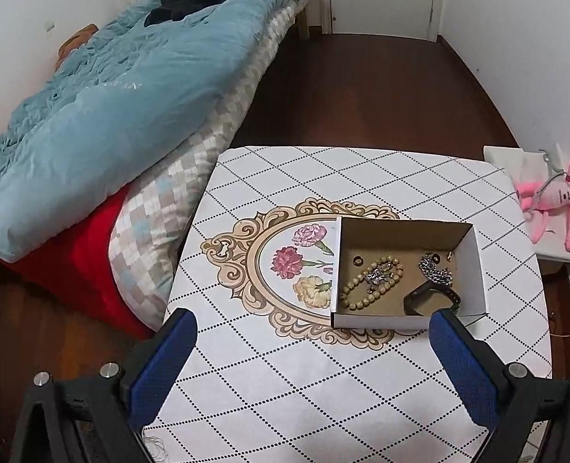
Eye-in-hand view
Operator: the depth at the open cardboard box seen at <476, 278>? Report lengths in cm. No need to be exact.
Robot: about 28 cm
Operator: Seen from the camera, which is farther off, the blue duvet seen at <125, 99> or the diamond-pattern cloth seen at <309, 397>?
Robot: the blue duvet
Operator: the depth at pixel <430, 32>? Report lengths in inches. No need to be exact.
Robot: about 63 in
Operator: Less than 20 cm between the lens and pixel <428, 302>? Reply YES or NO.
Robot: NO
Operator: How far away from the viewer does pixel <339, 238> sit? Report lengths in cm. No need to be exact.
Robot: about 32 cm
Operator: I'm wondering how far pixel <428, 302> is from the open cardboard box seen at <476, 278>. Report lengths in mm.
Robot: about 73 mm
